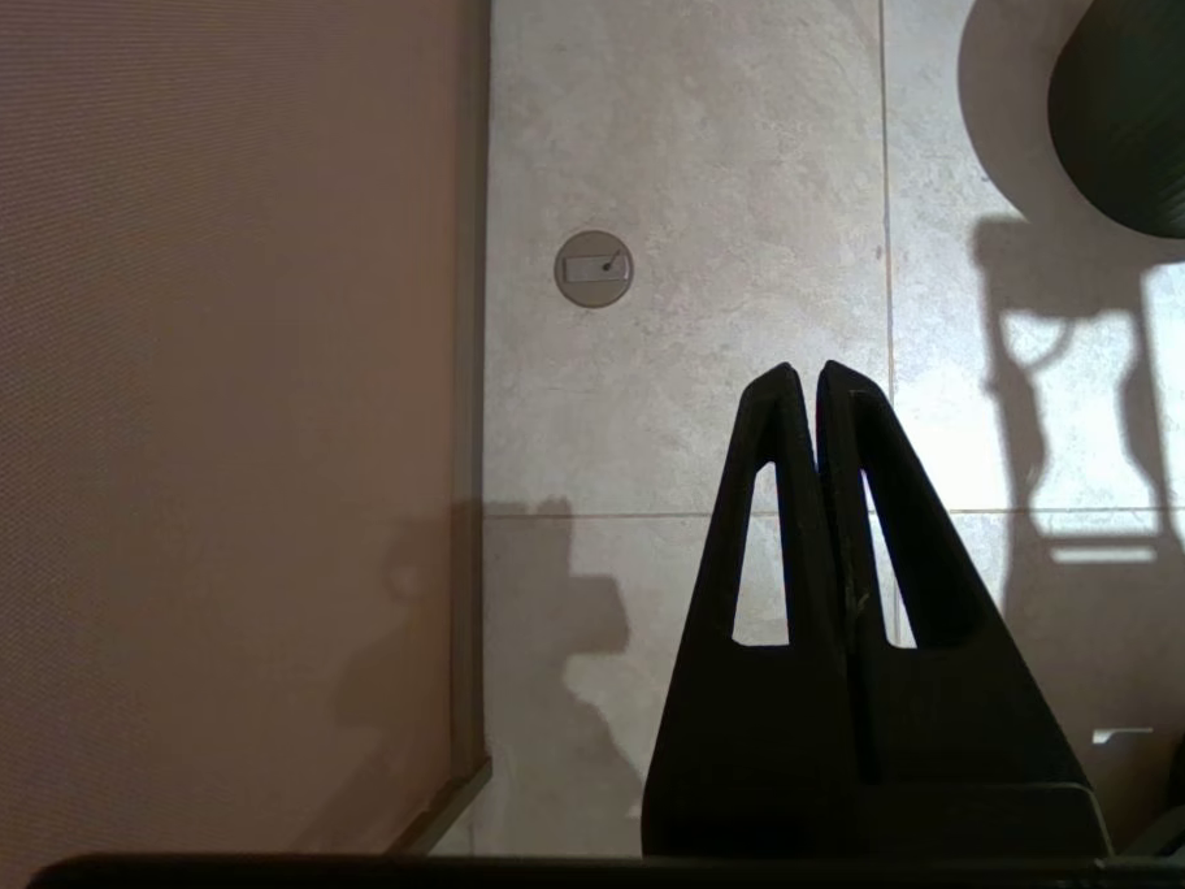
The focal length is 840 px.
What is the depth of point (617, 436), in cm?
62.4
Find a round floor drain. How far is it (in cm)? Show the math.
Position in the image: (591, 263)
Endpoints: (555, 269), (632, 269)
Apparent size = 632 - 555 = 77 px
Physical size ≈ 5.8 cm
Depth = focal length * physical size / apparent size = 840 * 5.8 / 77 = 63.3 cm
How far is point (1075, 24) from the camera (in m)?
0.66
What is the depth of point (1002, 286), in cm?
63.4
